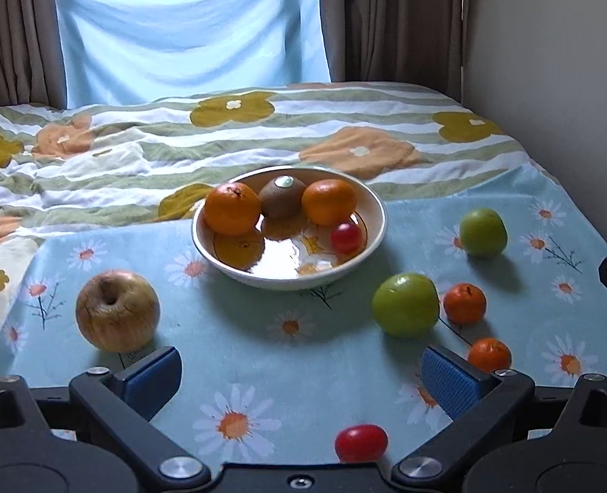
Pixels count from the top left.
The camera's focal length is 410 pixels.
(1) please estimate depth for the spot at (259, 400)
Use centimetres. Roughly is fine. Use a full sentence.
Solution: In camera coordinates, the spot at (259, 400) has a depth of 29 centimetres.
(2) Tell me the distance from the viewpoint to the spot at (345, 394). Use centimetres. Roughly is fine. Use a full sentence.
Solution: Seen from the camera, the spot at (345, 394) lies at a depth of 29 centimetres.
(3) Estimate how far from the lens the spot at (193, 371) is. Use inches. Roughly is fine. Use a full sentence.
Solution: The distance between the lens and the spot at (193, 371) is 12 inches.
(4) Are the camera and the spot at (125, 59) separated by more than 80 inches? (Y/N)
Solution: N
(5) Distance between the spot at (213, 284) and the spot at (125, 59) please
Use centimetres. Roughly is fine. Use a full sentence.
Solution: The actual distance between the spot at (213, 284) and the spot at (125, 59) is close to 150 centimetres.
